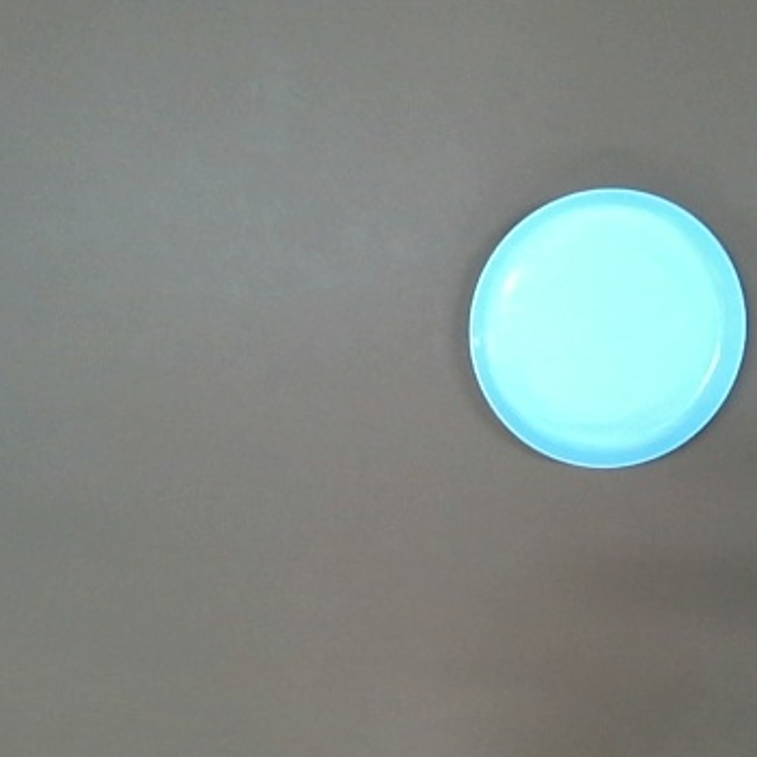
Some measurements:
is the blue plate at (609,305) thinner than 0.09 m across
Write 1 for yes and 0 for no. 0
